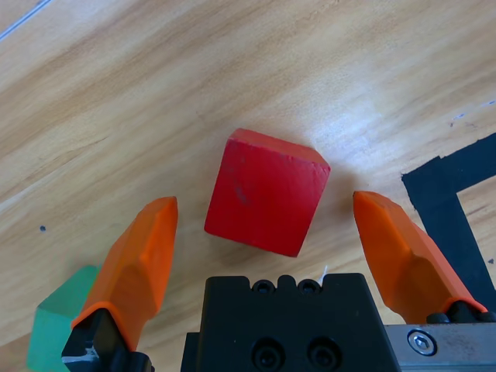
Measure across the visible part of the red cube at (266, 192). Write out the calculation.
Actual size ≈ 3.9 cm
Opposite edges: (217, 178), (316, 207)
Apparent size = √((316 - 217)² + (207 - 178)²) = 103 px
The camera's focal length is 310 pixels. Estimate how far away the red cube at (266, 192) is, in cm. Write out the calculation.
Distance from the camera = focal length · actual size / apparent size = 310 · 3.9 / 103 = 11.7 cm
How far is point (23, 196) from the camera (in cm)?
17.1
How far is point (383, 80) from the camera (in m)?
0.139
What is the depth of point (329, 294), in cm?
7.1
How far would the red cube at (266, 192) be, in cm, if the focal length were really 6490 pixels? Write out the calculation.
Distance from the camera = focal length · actual size / apparent size = 6490 · 3.9 / 103 = 245.7 cm
